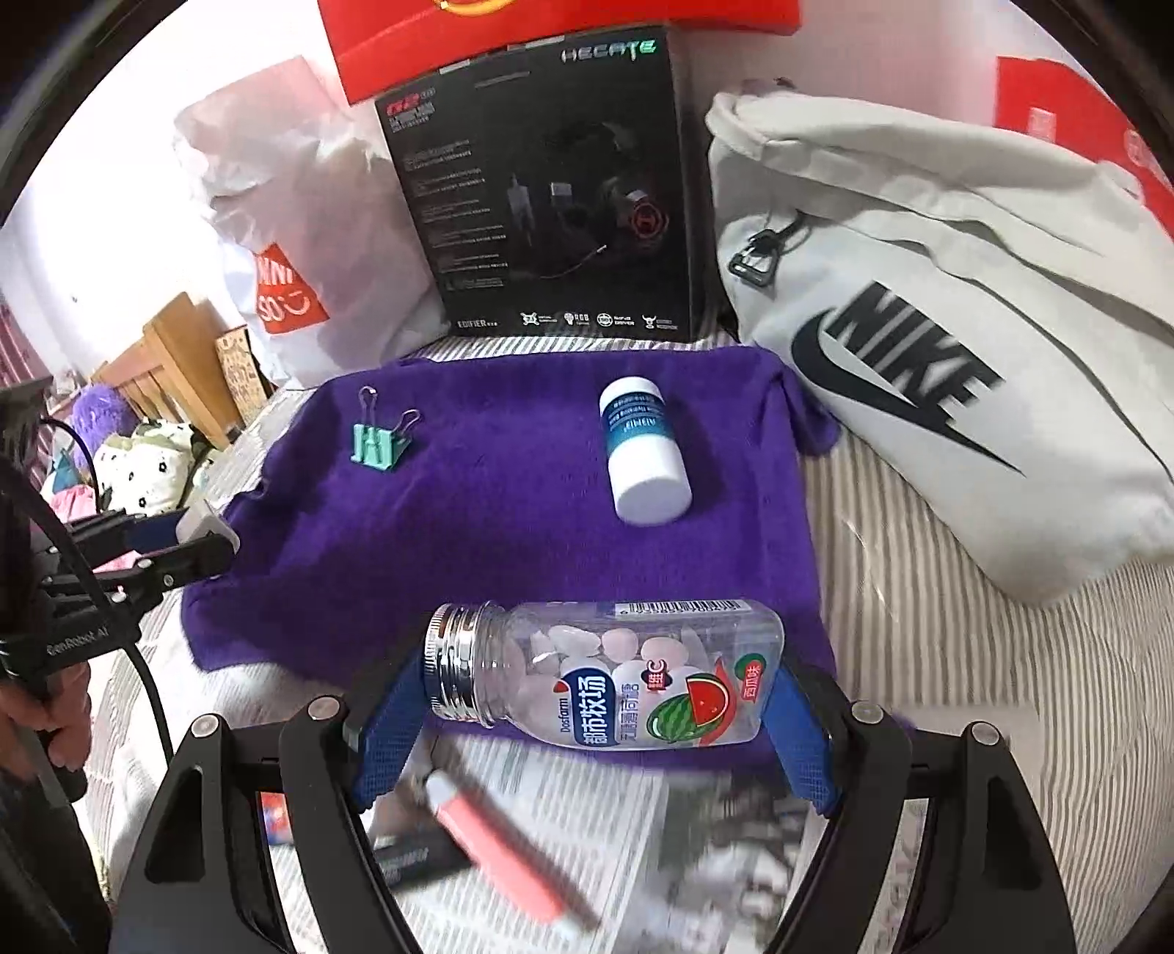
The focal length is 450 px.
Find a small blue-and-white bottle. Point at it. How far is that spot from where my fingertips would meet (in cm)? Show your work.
Where the fingertips would meet: pixel (600, 623), depth: about 12.9 cm
Small blue-and-white bottle: pixel (644, 458), depth: about 19.9 cm
Ahead = object depth - fingertip depth = 19.9 - 12.9 = 7.0 cm
Right of the fingertips: about 2.0 cm
Down from the fingertips: about -5.5 cm
Straight-line distance = sqrt(ahead^2 + right^2 + down^2) = sqrt(7.0^2 + 2.0^2 + (-5.5)^2) = 9.1 cm
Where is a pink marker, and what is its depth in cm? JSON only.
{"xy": [494, 854], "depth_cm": 12.7}
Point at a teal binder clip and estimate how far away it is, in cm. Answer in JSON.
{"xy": [378, 444], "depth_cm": 26.9}
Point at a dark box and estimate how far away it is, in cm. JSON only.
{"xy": [417, 855], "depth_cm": 12.6}
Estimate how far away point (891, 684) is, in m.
0.15
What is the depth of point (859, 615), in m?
0.18
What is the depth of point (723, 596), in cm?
18.8
